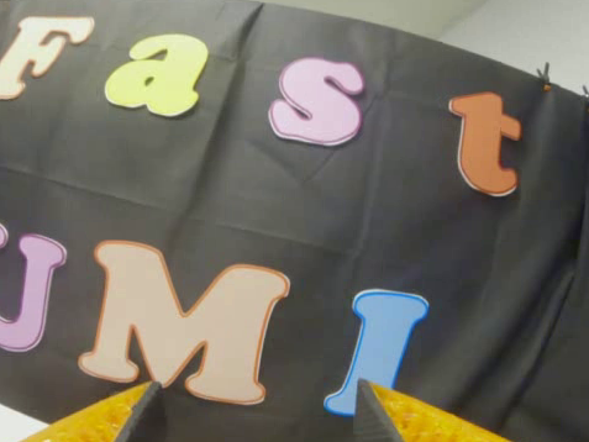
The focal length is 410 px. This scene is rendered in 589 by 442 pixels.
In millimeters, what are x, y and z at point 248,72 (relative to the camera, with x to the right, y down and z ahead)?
(-99, -380, 824)

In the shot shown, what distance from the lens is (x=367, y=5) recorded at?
213.2cm

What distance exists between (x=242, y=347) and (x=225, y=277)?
0.161m

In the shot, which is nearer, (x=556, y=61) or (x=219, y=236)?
(x=219, y=236)

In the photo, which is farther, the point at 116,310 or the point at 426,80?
the point at 426,80

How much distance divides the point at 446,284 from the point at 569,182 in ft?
1.512

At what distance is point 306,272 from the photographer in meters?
0.767

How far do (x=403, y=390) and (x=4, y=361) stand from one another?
2.855 feet

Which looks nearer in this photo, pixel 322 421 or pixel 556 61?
pixel 322 421

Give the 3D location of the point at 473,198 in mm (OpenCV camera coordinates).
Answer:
(401, -57, 815)

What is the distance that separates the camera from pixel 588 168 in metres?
0.796

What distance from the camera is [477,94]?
85.7cm

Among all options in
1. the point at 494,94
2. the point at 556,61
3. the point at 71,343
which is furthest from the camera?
the point at 556,61

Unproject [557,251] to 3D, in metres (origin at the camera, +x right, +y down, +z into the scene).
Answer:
(0.620, 0.080, 0.773)

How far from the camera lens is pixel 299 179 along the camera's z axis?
798mm

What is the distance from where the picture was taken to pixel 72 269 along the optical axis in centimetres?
69.3

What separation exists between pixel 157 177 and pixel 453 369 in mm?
776

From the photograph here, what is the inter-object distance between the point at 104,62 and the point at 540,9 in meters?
1.804

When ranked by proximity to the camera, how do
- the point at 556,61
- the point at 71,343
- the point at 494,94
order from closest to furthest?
1. the point at 71,343
2. the point at 494,94
3. the point at 556,61

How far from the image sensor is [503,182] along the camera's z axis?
813mm

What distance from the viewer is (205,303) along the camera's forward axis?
2.396 ft

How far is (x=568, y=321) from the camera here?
716mm

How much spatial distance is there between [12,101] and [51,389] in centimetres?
75.9
